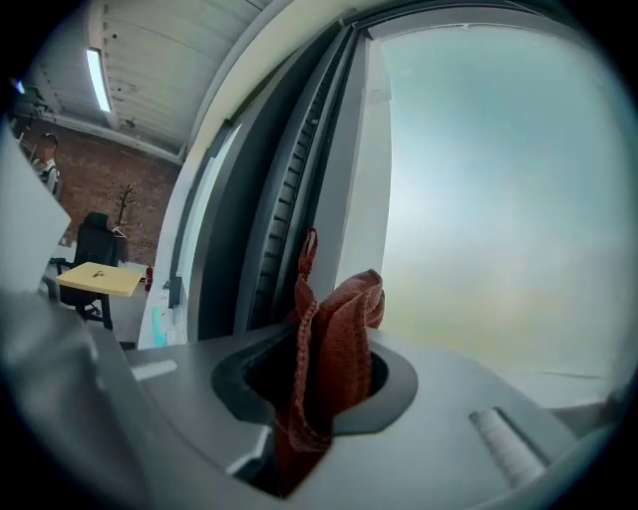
Distance of the cloth at 334,339 from the lens in millimeters? 71mm.
Range to the surface at 219,182 in millimeters? 134mm.
Please report the distance between the lens and the surface at 251,223. Use millimeters. 125mm.
Has the surface at 403,139 got more than 300mm of space between it and the camera? No.
Which of these is closer to the viewer: the surface at 342,141 or the surface at 179,206? The surface at 342,141.
Given the surface at 190,234 and the surface at 282,257, return the one closer to the camera. The surface at 282,257.
